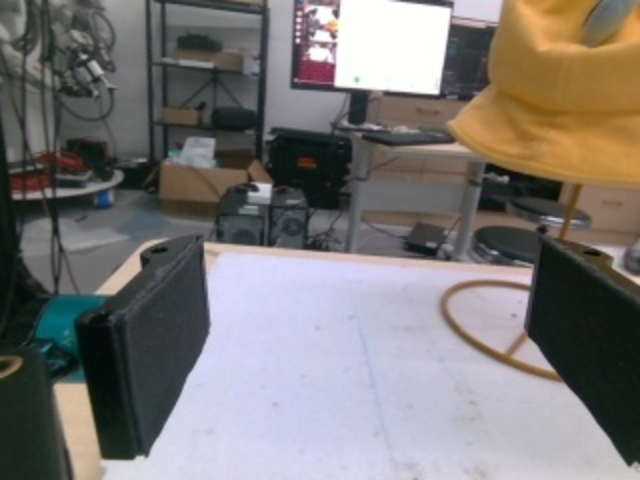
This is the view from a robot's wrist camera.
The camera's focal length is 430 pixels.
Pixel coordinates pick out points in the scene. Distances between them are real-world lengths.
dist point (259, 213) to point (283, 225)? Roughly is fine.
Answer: 0.2 m
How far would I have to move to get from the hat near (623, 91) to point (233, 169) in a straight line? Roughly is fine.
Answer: 2.5 m
